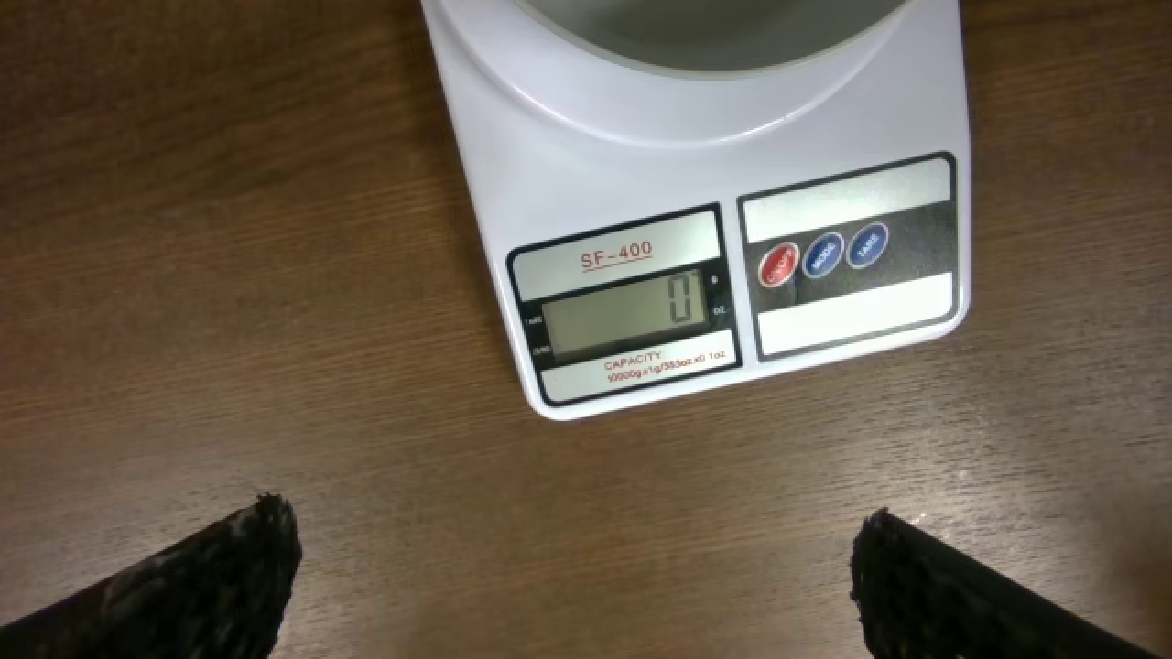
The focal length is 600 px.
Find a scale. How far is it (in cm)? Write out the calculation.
Position in the image: (715, 143)
Edge pixels: (477, 209), (969, 209)
Size in pixels = 969 − 477 = 492 px
Real size ≈ 15.5 cm
Distance from the camera = focal length × real size / size in pixels = 600 × 15.5 / 492 = 18.9 cm
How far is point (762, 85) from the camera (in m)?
0.168
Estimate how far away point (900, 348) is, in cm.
21.5
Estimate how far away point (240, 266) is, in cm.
20.9
